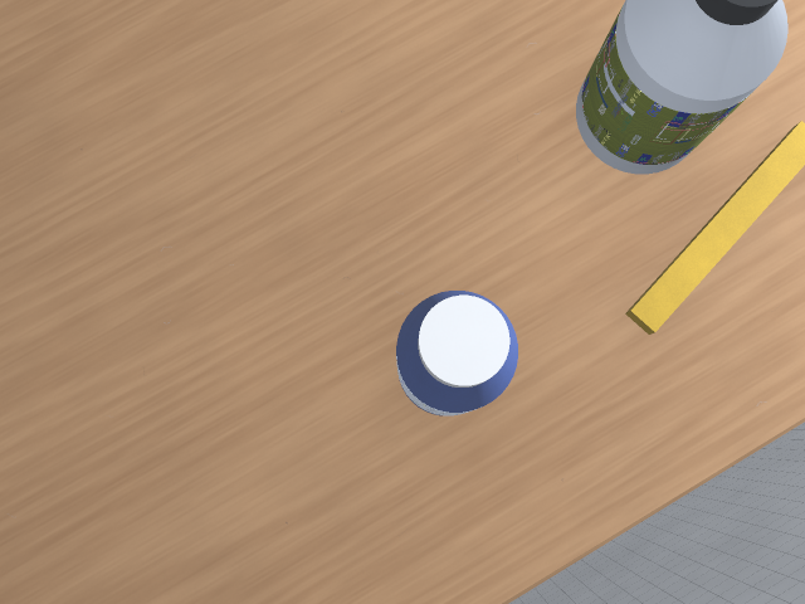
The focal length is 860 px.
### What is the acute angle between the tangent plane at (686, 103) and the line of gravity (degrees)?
1°.

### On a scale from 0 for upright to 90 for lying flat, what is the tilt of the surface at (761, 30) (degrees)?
34°.

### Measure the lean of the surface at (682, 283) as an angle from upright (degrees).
90°.

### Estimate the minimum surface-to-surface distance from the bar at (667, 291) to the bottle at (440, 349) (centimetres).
6.5 centimeters.

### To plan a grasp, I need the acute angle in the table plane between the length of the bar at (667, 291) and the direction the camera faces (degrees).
43°.

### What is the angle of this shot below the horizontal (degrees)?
81°.

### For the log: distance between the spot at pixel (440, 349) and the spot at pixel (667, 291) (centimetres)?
15.8 centimeters.

